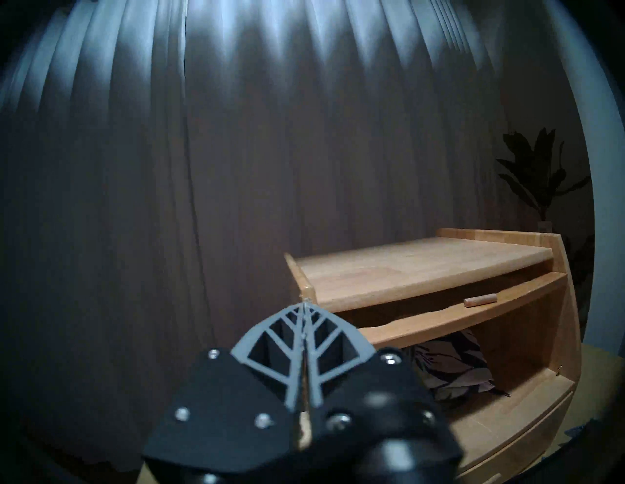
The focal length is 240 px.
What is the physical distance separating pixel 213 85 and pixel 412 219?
3.667ft

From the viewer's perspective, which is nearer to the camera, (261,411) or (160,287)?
(261,411)

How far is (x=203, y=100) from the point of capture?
3.122 ft

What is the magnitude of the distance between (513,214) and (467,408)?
1.517m

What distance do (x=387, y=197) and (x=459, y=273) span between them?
0.929 m

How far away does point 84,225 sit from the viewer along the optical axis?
848mm

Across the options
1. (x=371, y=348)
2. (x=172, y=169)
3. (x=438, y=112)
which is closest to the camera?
(x=371, y=348)

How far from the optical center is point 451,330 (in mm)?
230

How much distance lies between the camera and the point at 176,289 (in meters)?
0.940

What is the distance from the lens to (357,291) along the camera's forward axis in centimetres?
25.4

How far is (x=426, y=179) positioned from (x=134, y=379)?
1.676 metres

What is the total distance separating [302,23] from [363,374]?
149.3 centimetres

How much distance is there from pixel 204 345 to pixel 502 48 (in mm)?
2482

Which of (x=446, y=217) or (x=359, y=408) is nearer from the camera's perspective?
(x=359, y=408)

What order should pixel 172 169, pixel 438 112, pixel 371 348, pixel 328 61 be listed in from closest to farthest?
pixel 371 348
pixel 172 169
pixel 328 61
pixel 438 112

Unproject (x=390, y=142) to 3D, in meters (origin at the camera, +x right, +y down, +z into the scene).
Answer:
(0.405, -0.489, 1.139)

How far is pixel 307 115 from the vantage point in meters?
1.058

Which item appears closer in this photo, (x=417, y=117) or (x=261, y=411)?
(x=261, y=411)

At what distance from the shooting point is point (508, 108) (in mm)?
1291

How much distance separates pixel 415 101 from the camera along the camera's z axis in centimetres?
116.3

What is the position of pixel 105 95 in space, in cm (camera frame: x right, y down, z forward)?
(-90.7, -64.7, 84.3)

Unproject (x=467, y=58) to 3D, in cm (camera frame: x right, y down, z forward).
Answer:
(101.3, -116.3, 124.4)

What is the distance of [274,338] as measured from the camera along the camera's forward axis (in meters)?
0.089
